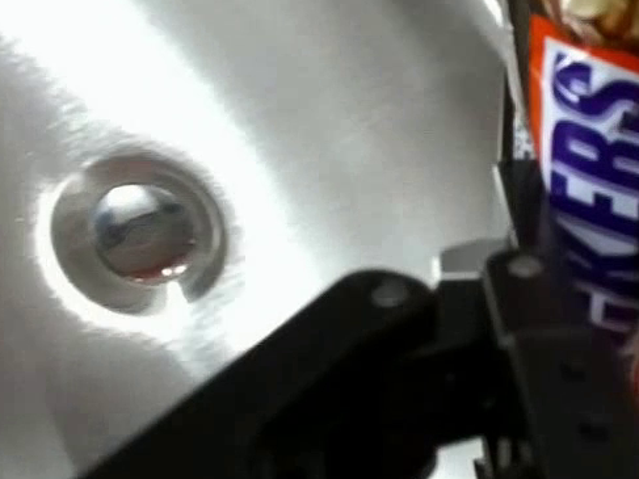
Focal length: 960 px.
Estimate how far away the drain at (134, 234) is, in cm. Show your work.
Real size ≈ 6.7 cm
Endpoints: (51, 234), (222, 234)
Apparent size = 222 - 51 = 171 px
Distance = focal length · real size / apparent size = 960 · 6.7 / 171 = 37.6 cm
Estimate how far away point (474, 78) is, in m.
0.341
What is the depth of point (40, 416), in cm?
39.4
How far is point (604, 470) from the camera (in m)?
0.082
